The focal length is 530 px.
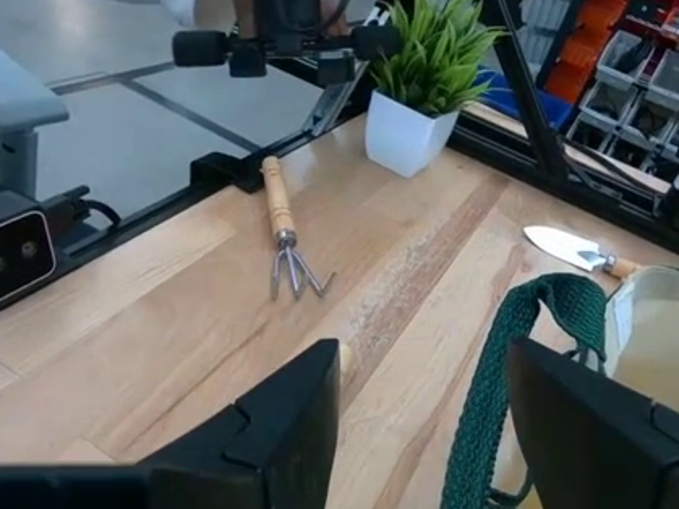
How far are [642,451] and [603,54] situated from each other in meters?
2.328

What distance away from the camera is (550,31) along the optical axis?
2.380 m

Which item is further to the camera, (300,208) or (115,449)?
(300,208)

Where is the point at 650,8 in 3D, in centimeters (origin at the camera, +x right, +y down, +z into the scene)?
(120.7, -95.3, 199.4)

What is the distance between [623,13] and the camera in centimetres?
209.3

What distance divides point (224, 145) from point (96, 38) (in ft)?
3.517

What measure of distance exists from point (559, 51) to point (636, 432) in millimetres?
2687

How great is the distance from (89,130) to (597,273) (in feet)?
6.329

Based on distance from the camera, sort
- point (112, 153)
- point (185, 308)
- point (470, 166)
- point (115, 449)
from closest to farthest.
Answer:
1. point (115, 449)
2. point (185, 308)
3. point (470, 166)
4. point (112, 153)

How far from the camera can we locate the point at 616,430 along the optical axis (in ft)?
0.212

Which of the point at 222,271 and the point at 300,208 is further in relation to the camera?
the point at 300,208

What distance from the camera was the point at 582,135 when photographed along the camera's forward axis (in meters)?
2.144

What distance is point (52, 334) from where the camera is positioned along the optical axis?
0.288 m

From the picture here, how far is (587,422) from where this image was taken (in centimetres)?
7.1

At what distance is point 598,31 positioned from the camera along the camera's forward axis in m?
2.193

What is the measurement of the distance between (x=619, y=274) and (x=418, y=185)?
0.645ft

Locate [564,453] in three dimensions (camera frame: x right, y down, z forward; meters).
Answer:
(0.035, 0.031, 0.078)

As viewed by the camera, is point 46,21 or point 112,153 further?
point 46,21

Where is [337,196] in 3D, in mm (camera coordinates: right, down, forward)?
(-1, -49, 454)

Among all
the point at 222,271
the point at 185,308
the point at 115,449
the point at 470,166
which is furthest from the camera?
the point at 470,166

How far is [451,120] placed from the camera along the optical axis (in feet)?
1.589

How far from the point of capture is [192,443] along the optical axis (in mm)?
64

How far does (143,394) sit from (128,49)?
106.40 inches
